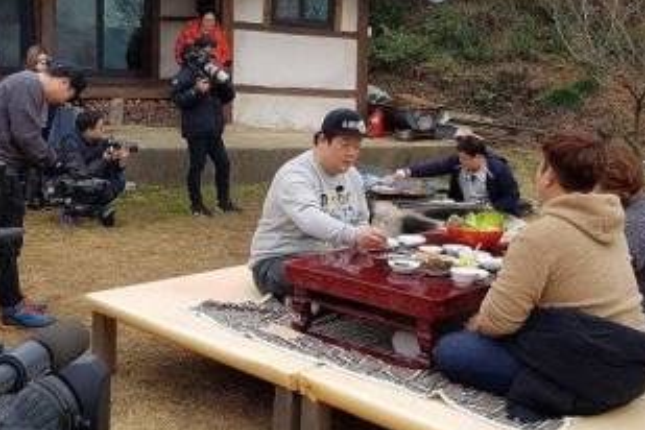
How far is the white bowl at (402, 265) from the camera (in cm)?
364.3
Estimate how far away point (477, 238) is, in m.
4.25
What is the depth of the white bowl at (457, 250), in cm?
397.9
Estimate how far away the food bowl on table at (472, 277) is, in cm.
346.9
